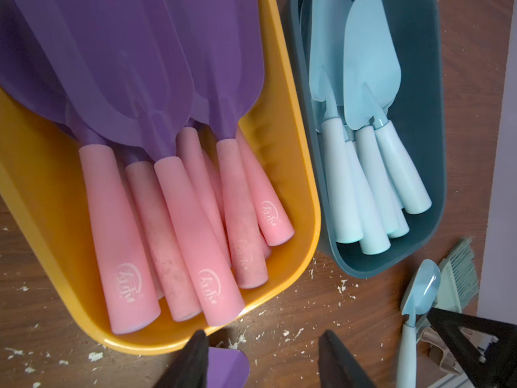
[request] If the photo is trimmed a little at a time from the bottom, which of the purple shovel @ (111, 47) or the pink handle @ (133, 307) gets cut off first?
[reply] The pink handle.
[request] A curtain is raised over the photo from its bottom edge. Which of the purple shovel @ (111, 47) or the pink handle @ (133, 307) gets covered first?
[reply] The pink handle.
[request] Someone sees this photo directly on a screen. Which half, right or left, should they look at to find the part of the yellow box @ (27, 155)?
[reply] Left.
